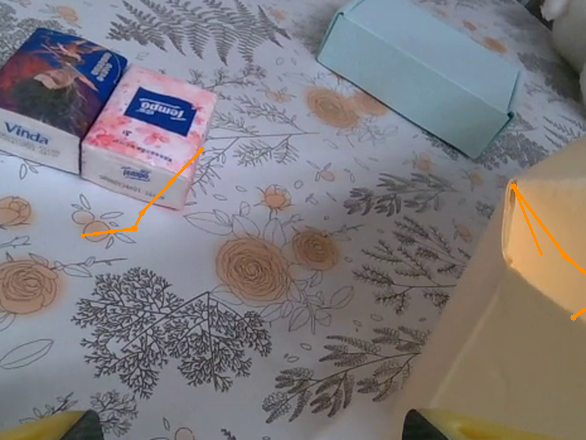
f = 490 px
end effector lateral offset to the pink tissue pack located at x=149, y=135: Left 4.9 cm.
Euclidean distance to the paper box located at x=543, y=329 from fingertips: 6.7 cm.
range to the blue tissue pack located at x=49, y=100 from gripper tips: 19.6 cm.
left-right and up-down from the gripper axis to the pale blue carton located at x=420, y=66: Right 12.7 cm, up 3.8 cm.
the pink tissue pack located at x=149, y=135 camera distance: 23.7 cm.
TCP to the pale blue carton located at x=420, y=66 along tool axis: 31.7 cm.
